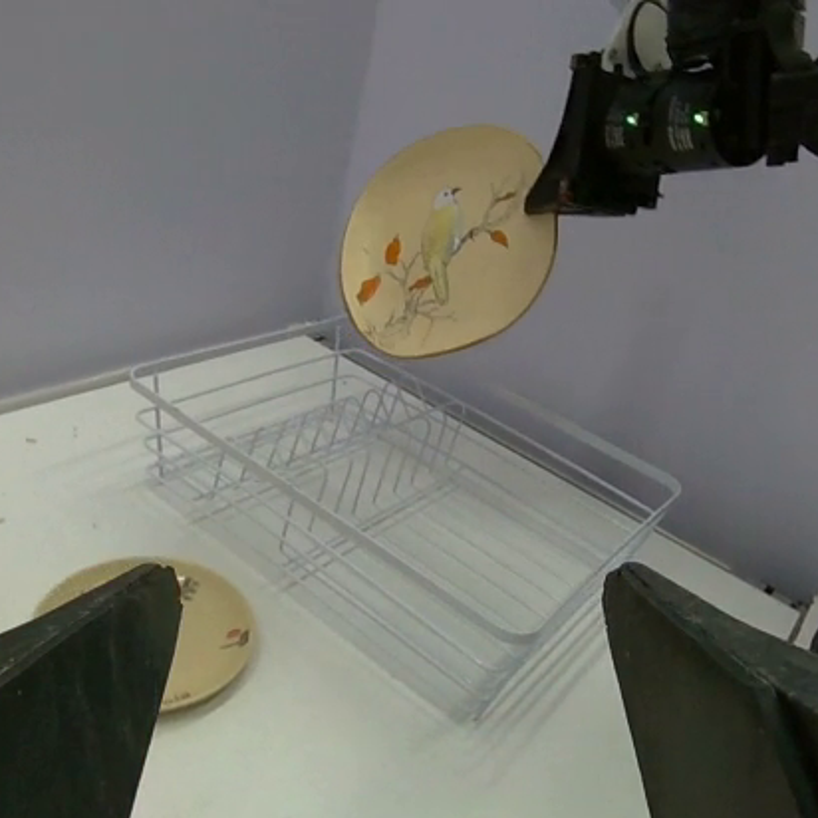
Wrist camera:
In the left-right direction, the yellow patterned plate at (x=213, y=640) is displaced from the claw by 14.4 centimetres left.
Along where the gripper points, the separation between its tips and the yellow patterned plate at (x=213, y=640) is 18.8 centimetres.
